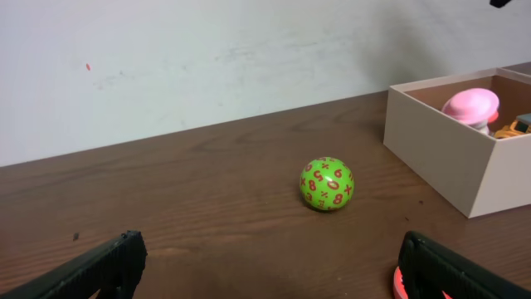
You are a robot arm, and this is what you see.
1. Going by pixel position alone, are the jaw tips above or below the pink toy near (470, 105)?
Below.
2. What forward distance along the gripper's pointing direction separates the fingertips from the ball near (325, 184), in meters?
0.190 meters.
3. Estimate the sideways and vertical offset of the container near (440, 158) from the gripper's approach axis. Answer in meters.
Right 0.212 meters, down 0.081 meters.
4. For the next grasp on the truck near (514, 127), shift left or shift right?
Right.
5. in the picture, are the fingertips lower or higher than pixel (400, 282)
Higher.
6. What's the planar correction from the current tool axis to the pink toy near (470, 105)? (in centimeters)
Right 24.9 centimeters, down 2.3 centimeters.
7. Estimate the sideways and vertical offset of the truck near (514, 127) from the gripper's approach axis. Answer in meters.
Right 0.329 meters, down 0.057 meters.
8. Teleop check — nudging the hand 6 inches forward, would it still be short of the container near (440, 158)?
Yep.
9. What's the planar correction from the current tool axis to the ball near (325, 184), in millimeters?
Right 67 millimeters, down 100 millimeters.
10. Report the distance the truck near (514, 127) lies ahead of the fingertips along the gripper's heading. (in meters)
0.262 meters.
